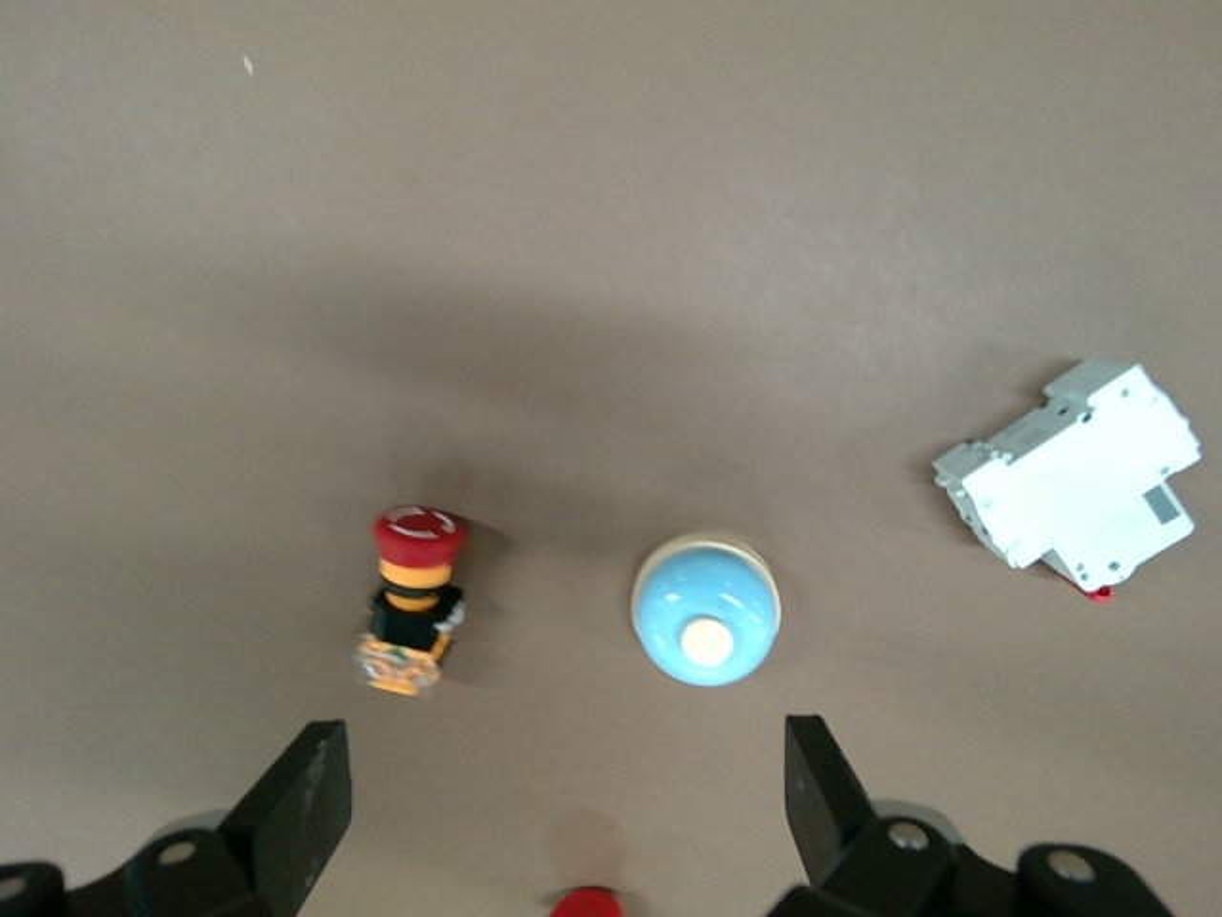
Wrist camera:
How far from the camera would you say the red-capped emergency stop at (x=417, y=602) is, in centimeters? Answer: around 31.6 centimeters
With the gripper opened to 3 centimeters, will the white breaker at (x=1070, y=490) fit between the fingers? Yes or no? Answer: no
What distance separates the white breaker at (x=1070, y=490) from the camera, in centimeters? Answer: around 27.3 centimeters
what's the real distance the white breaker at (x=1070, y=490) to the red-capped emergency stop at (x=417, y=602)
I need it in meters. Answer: around 0.263 meters
